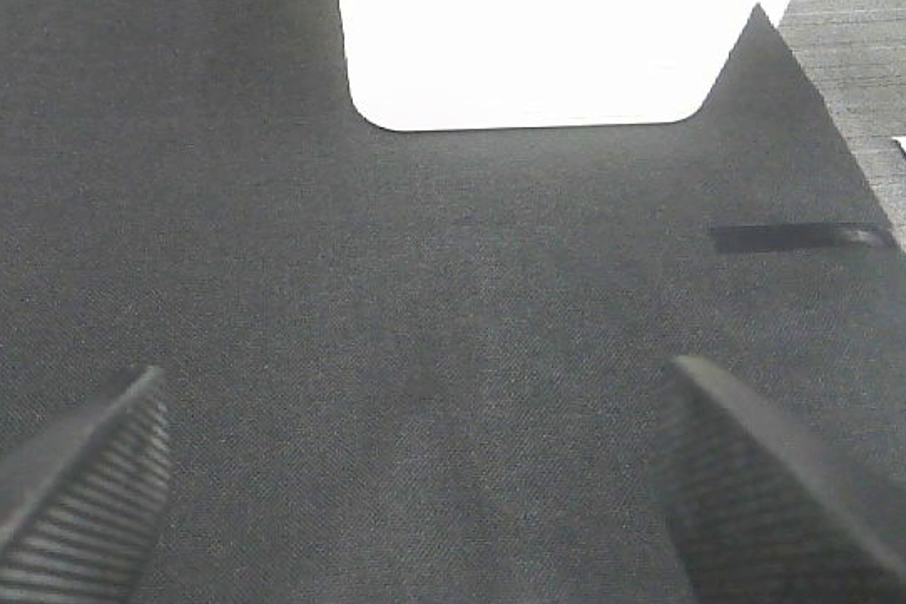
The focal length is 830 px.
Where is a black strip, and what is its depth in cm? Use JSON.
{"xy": [801, 236], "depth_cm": 45.2}
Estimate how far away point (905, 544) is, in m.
0.072
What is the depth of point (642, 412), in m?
0.384
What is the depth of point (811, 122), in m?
0.507
